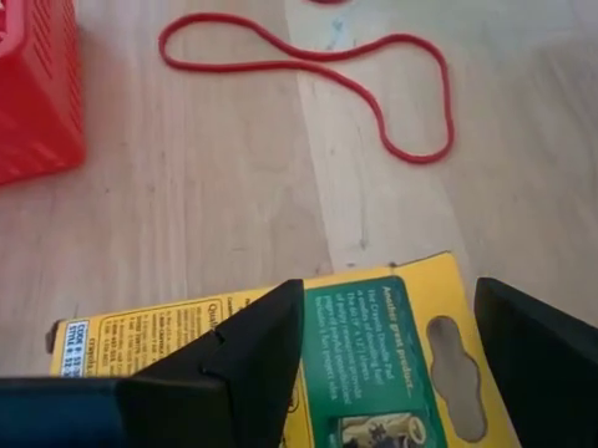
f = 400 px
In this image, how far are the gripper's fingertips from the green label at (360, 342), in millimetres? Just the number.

18

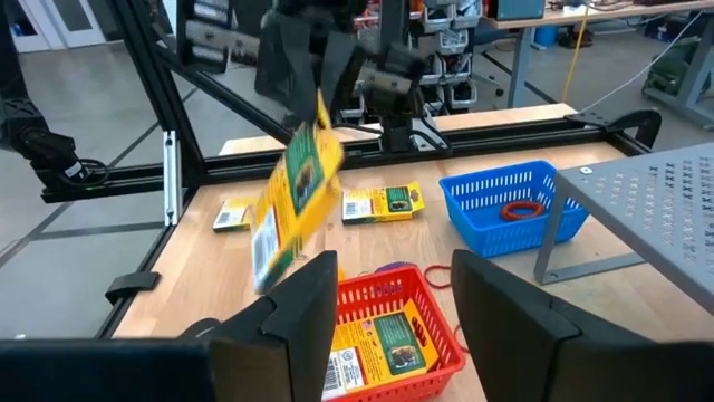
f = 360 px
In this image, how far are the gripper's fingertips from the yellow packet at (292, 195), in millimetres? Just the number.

106

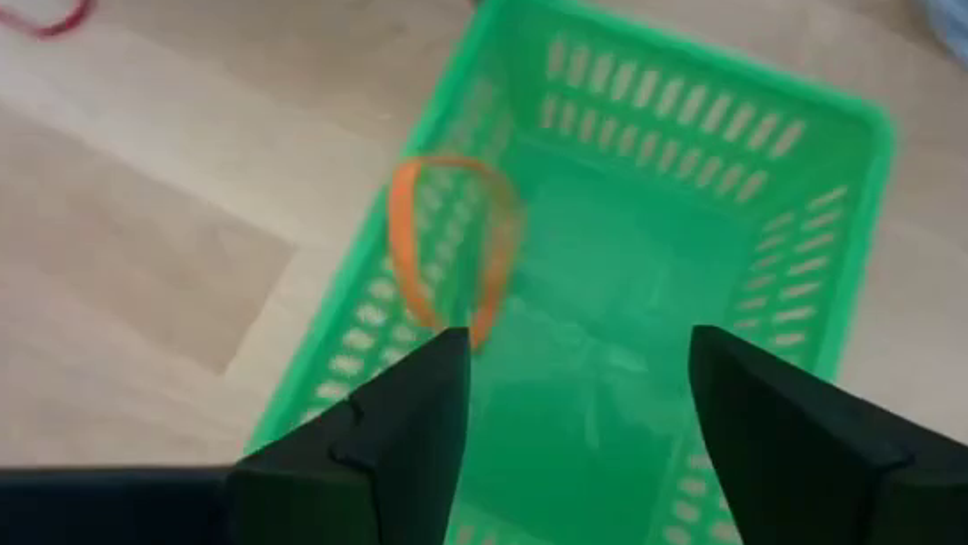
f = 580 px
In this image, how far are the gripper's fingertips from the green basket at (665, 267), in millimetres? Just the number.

97

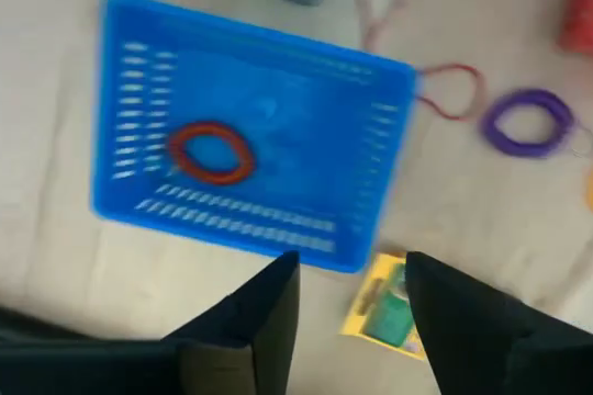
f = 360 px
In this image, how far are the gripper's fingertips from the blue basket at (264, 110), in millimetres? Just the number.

152

